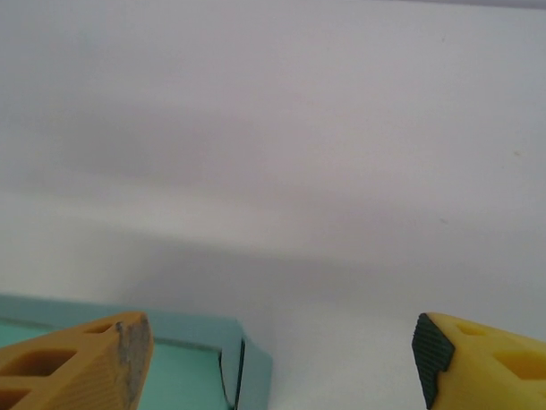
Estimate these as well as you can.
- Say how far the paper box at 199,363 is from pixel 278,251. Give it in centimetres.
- Around 10.7 cm, point to point.
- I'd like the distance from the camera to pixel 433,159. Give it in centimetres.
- The depth is 32.9 cm.
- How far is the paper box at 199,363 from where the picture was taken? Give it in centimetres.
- It's roughly 26.5 cm from the lens.
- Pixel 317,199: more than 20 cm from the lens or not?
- Yes
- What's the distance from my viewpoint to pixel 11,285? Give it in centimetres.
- It's 31.6 cm away.
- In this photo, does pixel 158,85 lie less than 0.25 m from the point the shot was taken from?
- No
